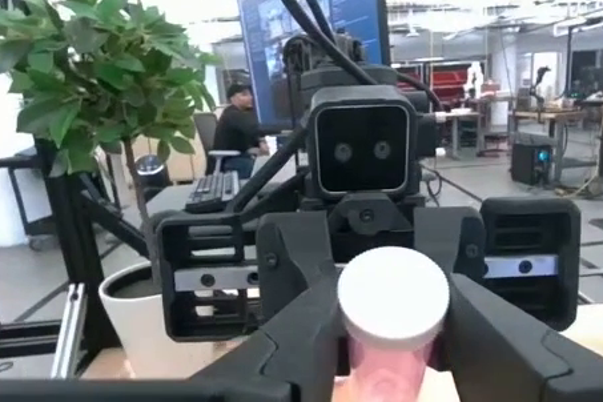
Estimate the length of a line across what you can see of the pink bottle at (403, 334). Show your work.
Actual span ≈ 2.2 cm
Edge pixels: (349, 343), (440, 329)
Span in pixels = √((440 − 349)² + (343 − 329)²) = 92 px
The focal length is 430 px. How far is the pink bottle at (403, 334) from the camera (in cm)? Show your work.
Depth = focal length × actual span ÷ span in pixels = 430 × 2.2 ÷ 92 = 10.3 cm
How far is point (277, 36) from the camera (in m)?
1.180
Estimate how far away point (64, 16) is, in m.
0.391
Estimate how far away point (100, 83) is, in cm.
41.5
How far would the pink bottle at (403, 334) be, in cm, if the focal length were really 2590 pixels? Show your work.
Depth = focal length × actual span ÷ span in pixels = 2590 × 2.2 ÷ 92 = 61.9 cm
